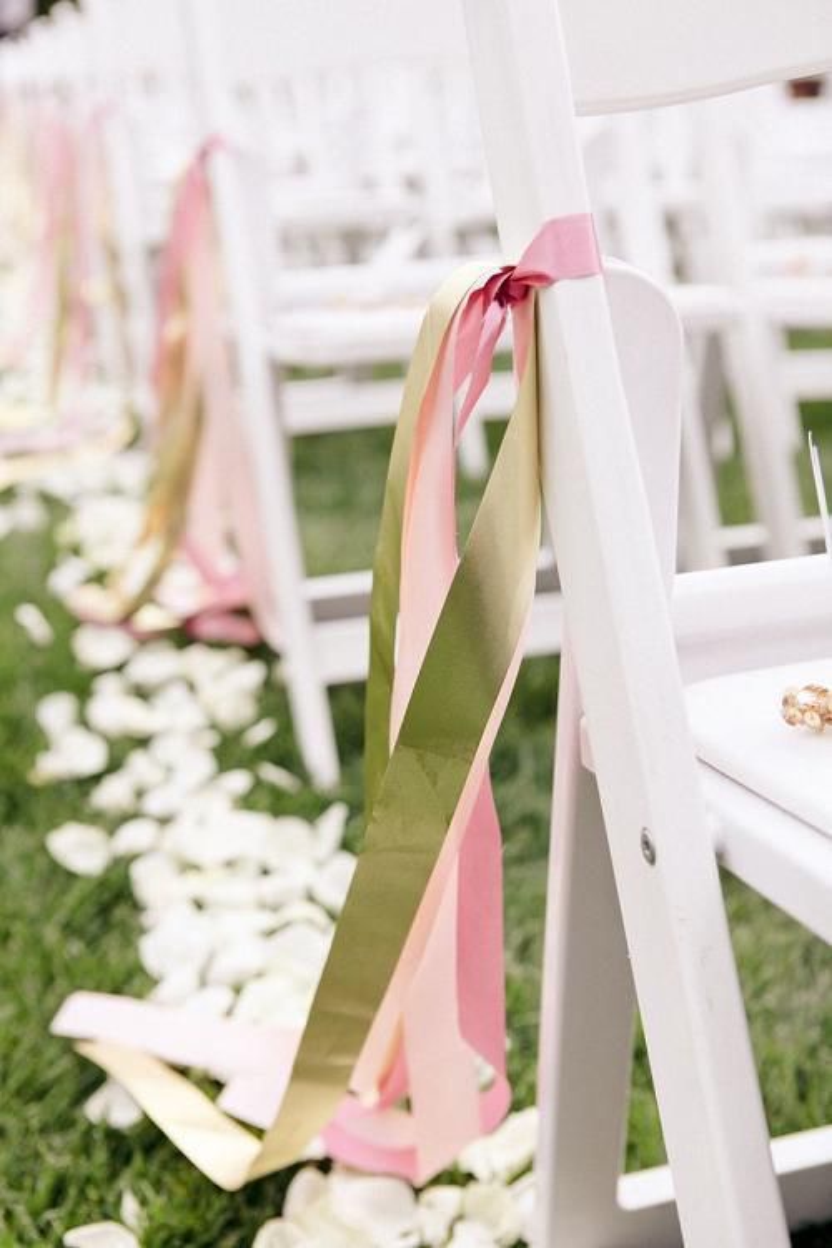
the white rose petal at pixel (177, 942) z-depth ... 205cm
estimated depth of the gold ribbon at pixel (391, 786) ... 134cm
nearest to cam (the point at (243, 698)|the point at (343, 832)) ... the point at (343, 832)
the point at (345, 606) → the chair leg at pixel (293, 601) length ... 23cm
